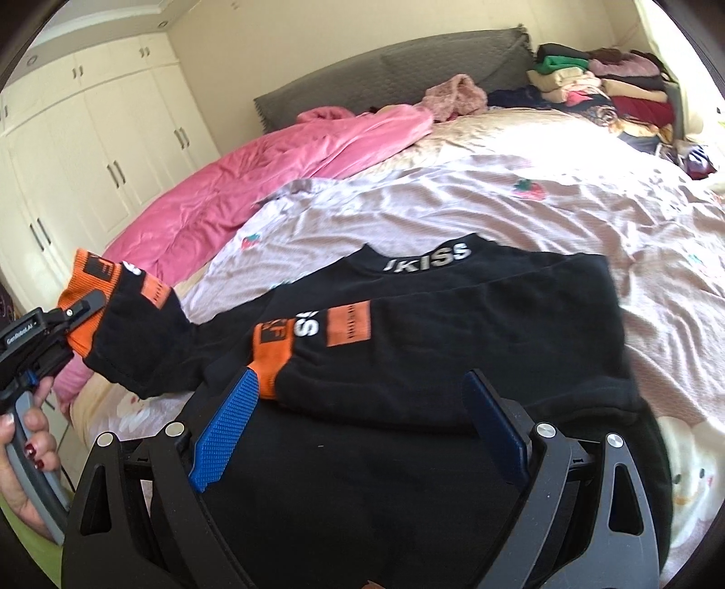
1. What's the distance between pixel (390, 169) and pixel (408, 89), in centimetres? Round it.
132 centimetres
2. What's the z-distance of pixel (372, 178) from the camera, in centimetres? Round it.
It's about 62 centimetres away.
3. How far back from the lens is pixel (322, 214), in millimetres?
About 502 millimetres from the camera.
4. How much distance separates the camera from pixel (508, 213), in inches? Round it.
The depth is 13 inches.
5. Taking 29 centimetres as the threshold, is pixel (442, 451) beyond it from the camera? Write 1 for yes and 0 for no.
0
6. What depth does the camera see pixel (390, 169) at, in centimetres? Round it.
Maybe 73 centimetres.
